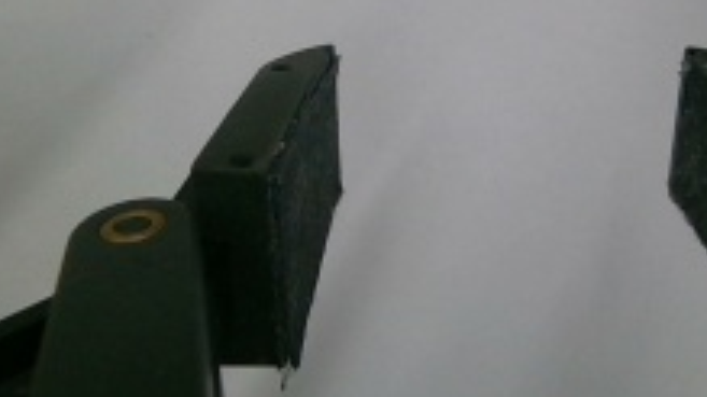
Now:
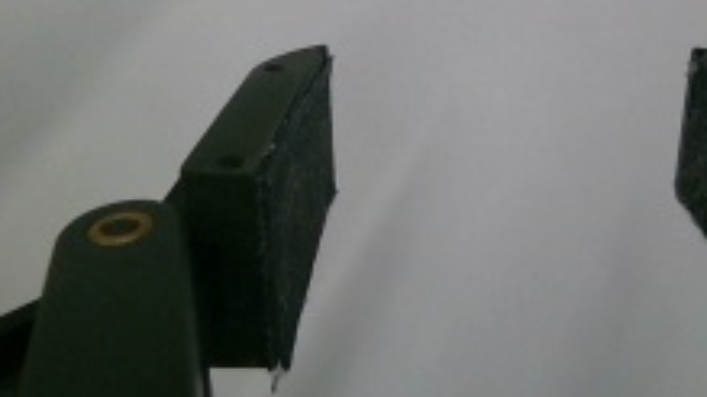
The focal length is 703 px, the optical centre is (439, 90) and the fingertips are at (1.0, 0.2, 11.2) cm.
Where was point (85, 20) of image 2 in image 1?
[91, 33]
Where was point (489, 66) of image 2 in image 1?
[496, 77]
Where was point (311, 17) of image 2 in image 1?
[322, 26]
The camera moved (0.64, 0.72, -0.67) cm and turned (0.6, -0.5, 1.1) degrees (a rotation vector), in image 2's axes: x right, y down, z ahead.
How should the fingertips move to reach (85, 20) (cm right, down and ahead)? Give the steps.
Match in image 1: (91, 33)
Lens distortion: small
With the camera's turn undone = (91, 33) rotated by (-0.6, 0.5, -1.1) degrees = (98, 47)
Disparity in y = 47 − 20 = 27 px
Pixels from centre = 47 − 90 = -43 px
Depth = (focal length × move down − pixels from centre × move ahead) ÷ disparity = (703 × 0.72 − (-43) × (-0.67)) ÷ 27 = (506.16 − 28.81) ÷ 27 = 477.35 ÷ 27 = 17.7 cm
Right of the camera = (x − centre x) × depth ÷ focal length = (85 − 439) × 17.7 ÷ 703 = -8.9 cm
Down from the camera = (y − centre y) × depth ÷ focal length = (20 − 90) × 17.7 ÷ 703 = -1.8 cm
Offset = (right, down, depth) − fingertips = (-8.9, -1.8, 17.7) − (1.0, 0.2, 11.2) = (-9.9, -2.0, 6.5) cm
If I closed now, would that point be between the fingertips? no
